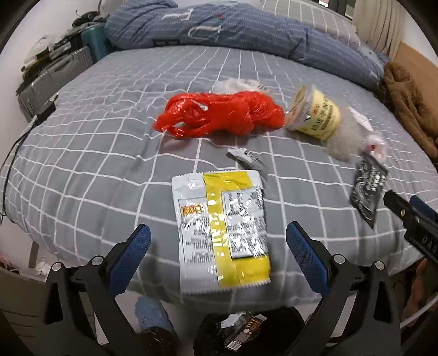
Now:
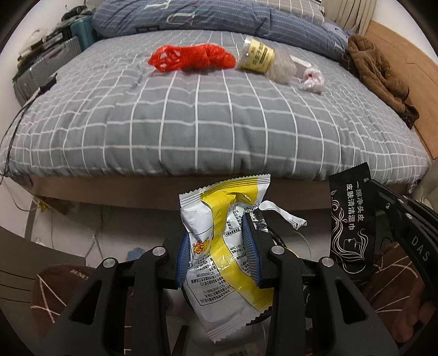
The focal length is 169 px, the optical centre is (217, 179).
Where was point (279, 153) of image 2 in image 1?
hidden
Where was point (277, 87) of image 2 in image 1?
[340, 176]
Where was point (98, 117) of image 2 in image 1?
[88, 220]
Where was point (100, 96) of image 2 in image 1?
[90, 173]
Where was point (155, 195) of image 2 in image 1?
hidden
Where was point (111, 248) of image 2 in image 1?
hidden
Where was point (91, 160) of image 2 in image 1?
hidden
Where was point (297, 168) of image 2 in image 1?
hidden
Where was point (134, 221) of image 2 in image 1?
hidden
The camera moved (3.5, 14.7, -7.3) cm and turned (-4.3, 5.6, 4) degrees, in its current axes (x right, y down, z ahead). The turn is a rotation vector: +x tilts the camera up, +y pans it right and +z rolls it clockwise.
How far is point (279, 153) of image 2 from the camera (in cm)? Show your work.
In image 1: hidden, so can't triangulate
Depth ≈ 22.3 cm
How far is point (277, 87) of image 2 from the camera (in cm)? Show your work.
In image 1: (340, 176)
Lens distortion: too large to triangulate
Depth ≈ 27.6 cm
